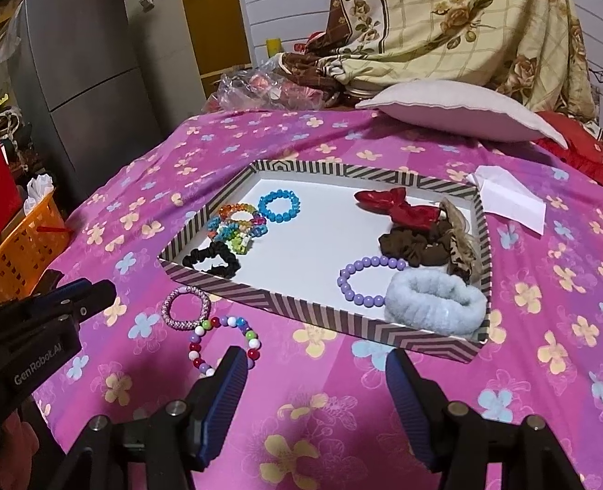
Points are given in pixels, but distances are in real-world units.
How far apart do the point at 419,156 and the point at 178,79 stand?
1.556 metres

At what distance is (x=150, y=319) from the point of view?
275 mm

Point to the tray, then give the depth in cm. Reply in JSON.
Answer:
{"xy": [327, 317], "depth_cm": 22.0}

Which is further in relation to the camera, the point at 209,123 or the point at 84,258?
the point at 209,123

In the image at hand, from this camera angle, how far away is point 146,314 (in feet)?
0.920

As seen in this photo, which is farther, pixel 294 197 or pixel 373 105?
pixel 373 105

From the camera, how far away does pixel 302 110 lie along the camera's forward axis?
833 mm

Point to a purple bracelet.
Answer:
(367, 280)

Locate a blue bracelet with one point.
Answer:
(278, 207)

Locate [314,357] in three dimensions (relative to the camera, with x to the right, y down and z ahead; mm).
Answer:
(11, 92, 219)

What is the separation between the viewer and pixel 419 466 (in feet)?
0.452

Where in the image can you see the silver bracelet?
(186, 309)

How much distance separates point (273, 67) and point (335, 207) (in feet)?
2.673

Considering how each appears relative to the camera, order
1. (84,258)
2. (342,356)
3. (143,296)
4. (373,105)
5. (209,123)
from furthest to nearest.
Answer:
(209,123) → (373,105) → (84,258) → (143,296) → (342,356)

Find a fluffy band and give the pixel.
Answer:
[434,303]

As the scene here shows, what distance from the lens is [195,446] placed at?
5.9cm

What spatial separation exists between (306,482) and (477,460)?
0.154 meters

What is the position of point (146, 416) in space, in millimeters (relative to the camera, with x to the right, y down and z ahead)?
(-144, 148, 190)

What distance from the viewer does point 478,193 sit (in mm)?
297

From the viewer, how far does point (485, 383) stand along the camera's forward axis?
0.560ft

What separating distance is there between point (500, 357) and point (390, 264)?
5.61 inches

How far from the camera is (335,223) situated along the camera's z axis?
0.341 meters

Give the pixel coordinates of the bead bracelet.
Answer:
(226, 343)
